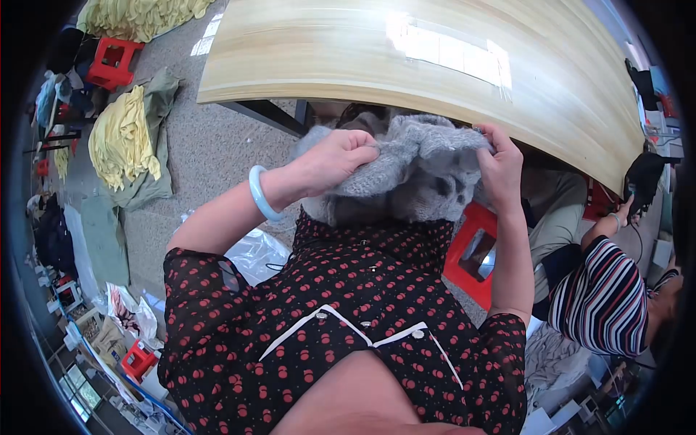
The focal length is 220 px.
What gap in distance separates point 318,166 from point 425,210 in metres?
0.215

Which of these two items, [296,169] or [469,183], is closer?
[296,169]

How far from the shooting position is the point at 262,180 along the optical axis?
224 mm

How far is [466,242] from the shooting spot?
0.933m

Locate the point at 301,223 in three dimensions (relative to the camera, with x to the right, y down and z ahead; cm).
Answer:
(-10.8, 1.9, 50.5)

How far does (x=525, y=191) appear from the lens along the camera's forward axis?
73.7cm

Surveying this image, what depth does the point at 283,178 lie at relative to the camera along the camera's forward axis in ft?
0.727

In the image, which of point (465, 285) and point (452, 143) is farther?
point (465, 285)

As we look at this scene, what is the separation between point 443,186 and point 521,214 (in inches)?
6.95

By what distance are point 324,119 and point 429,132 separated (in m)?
0.837

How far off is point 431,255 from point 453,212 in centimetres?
10.8

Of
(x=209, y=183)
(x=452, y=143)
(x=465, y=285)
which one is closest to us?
(x=452, y=143)

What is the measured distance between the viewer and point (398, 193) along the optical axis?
37.6 centimetres

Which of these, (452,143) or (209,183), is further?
(209,183)

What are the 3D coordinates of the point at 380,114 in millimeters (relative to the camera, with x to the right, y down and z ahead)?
(68, -212, 433)

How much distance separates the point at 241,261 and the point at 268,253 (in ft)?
0.529

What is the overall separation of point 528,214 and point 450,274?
1.527ft

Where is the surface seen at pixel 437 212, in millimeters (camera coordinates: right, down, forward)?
(180, -6, 425)

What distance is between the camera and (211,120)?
3.192 ft

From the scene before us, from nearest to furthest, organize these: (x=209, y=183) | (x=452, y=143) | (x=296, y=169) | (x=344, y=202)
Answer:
1. (x=296, y=169)
2. (x=452, y=143)
3. (x=344, y=202)
4. (x=209, y=183)

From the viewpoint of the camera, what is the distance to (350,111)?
0.476 meters

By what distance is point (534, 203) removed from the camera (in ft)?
2.376

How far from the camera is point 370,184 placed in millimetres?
268
